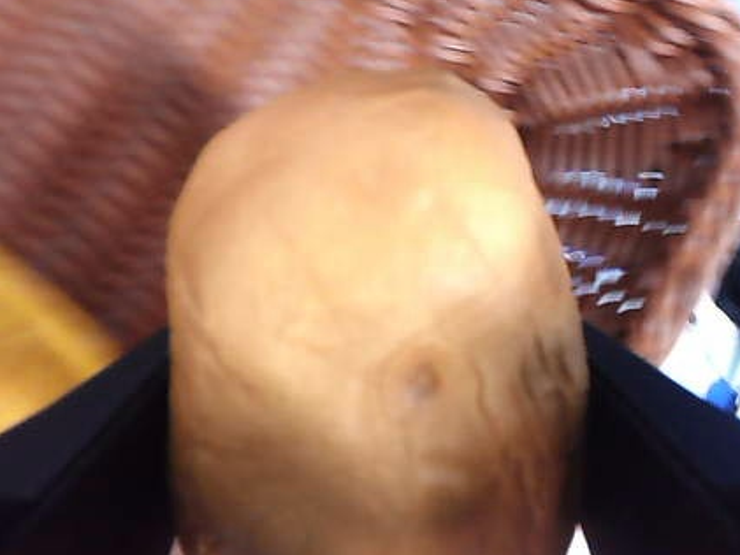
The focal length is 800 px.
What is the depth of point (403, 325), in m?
0.087
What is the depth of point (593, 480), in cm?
11.3
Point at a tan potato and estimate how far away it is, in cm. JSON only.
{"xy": [380, 380], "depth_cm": 8.6}
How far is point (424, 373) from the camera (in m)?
0.087
